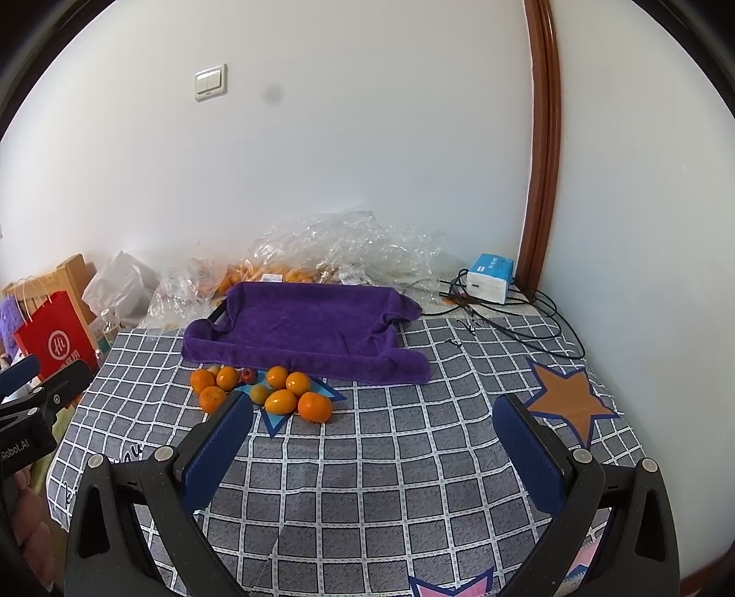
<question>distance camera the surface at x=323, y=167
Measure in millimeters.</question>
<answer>That's 572mm.</answer>
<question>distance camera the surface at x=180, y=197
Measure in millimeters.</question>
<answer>That's 569mm.</answer>
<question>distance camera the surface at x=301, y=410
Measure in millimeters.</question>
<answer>That's 314mm.</answer>
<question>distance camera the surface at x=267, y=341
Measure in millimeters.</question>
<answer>That's 446mm.</answer>
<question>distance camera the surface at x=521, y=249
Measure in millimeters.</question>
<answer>That's 676mm.</answer>
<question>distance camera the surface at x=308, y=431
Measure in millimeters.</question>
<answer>That's 314mm.</answer>
